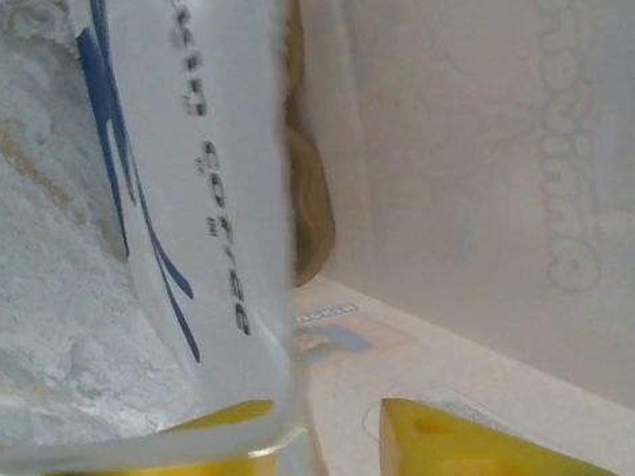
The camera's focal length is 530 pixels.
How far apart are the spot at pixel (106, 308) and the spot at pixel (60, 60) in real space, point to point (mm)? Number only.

154

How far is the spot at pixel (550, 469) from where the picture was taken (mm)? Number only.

65

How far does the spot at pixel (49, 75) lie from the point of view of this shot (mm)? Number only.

308

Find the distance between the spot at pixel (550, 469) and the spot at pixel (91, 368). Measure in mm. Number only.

331

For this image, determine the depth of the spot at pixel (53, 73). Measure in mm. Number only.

309

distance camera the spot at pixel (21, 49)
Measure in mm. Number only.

300

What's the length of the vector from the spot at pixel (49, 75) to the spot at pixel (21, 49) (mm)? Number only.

19

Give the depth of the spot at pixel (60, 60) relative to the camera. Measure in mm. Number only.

310

